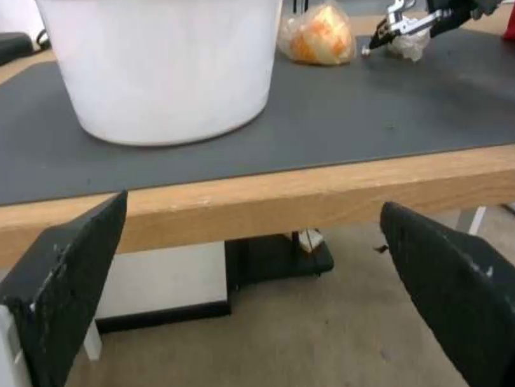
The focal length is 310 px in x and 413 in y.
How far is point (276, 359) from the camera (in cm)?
102.0
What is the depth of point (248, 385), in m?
0.96
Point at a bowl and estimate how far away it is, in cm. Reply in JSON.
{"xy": [165, 61], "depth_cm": 22.0}
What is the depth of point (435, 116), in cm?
27.7
